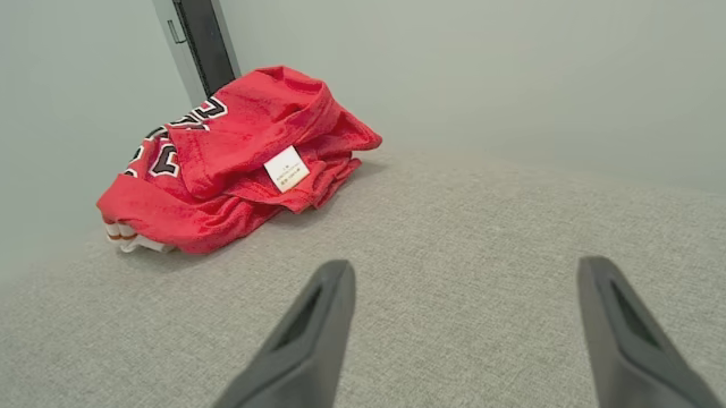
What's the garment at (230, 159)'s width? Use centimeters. Roughly 19.4cm.
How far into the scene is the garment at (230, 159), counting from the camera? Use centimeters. Depth: 43.2cm.
